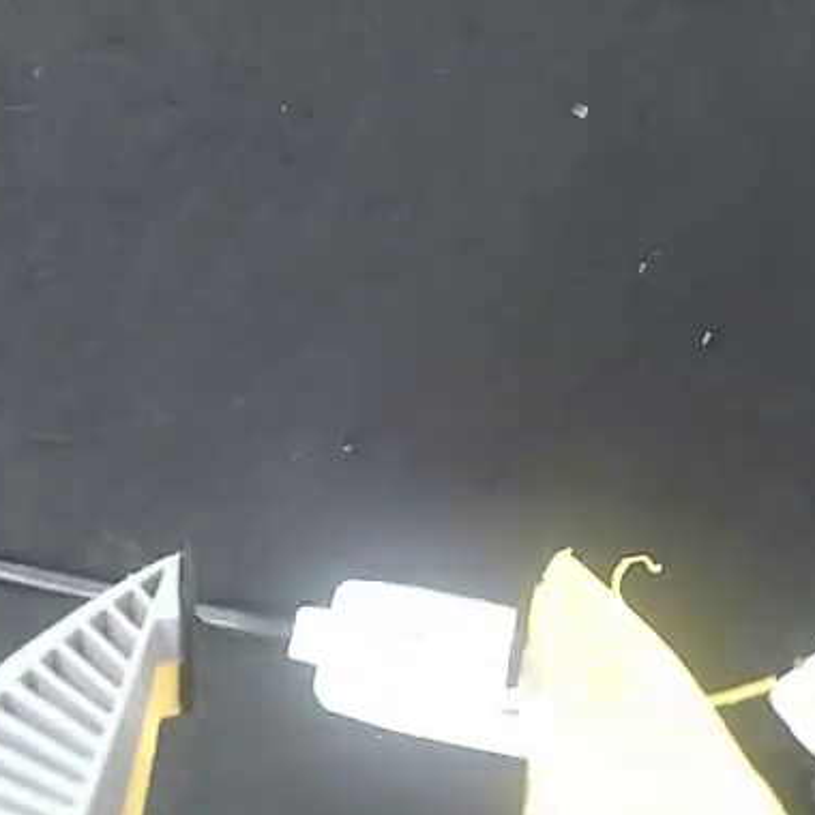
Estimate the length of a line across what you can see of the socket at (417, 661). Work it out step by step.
Real span ≈ 3.0 cm
Opposite edges: (403, 733), (432, 590)
Span in the image = √((432 - 403)² + (733 - 590)²) = 146 px
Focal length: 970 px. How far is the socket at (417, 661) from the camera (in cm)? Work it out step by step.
Distance from the camera = focal length · real span / span in the image = 970 · 3.0 / 146 = 19.9 cm
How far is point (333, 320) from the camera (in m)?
0.23
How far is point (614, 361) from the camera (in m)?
0.24
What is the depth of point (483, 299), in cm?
23.5
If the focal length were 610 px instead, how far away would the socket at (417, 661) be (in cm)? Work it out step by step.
Distance from the camera = focal length · real span / span in the image = 610 · 3.0 / 146 = 12.5 cm
